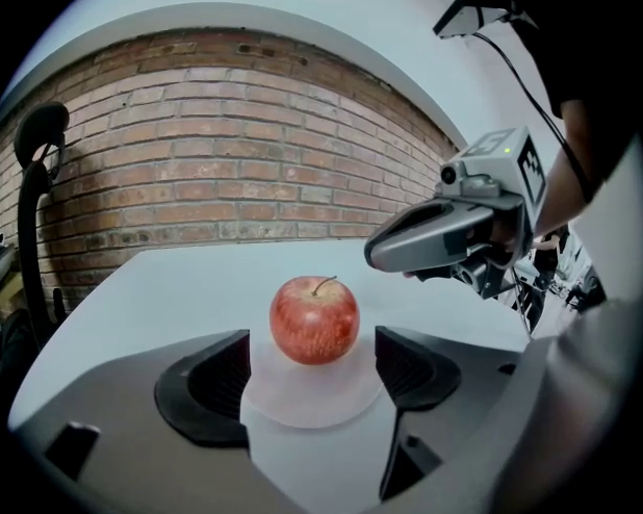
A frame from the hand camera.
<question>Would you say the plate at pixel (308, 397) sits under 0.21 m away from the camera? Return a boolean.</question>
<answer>True</answer>
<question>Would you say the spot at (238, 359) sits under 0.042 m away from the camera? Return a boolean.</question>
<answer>False</answer>
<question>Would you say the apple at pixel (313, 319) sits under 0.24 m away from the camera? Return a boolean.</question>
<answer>True</answer>
